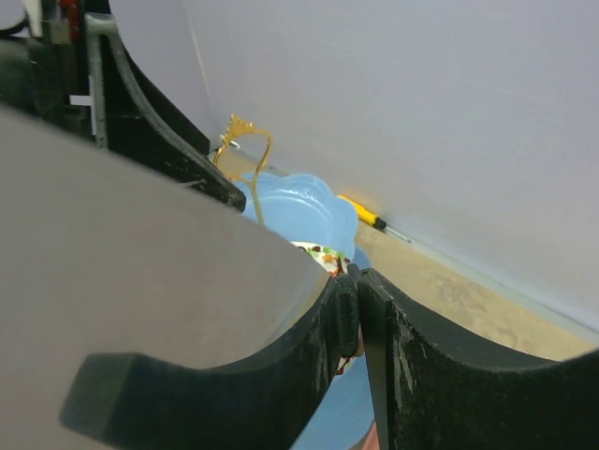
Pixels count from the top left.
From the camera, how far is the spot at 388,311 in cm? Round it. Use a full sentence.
The range from the camera to the spot at 388,311 is 10 centimeters.
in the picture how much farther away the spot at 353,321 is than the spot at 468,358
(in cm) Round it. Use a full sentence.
The spot at 353,321 is farther from the camera than the spot at 468,358 by 6 centimeters.
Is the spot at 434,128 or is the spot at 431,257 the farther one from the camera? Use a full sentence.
In this photo, of the spot at 434,128 and the spot at 431,257, the more distant one is the spot at 431,257.
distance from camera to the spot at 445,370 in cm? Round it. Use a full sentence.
The spot at 445,370 sits 6 centimeters from the camera.
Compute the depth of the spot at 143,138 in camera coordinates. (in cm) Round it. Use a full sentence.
The spot at 143,138 has a depth from the camera of 19 centimeters.
